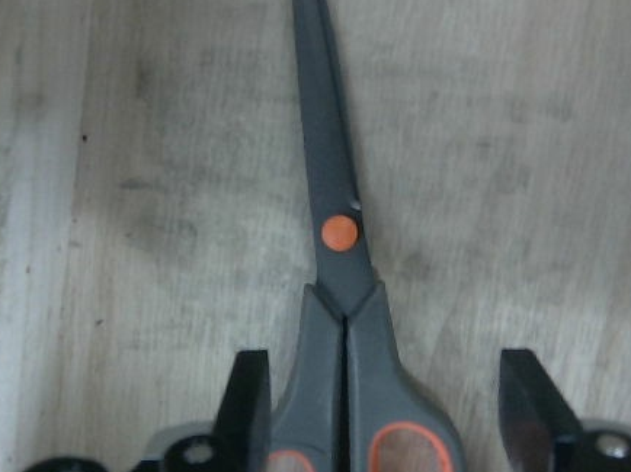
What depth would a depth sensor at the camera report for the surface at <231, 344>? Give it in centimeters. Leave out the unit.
19.9
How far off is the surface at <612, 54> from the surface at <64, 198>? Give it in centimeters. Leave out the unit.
15.6
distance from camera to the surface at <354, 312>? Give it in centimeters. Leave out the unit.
18.6
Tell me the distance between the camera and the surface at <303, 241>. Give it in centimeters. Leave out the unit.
19.3
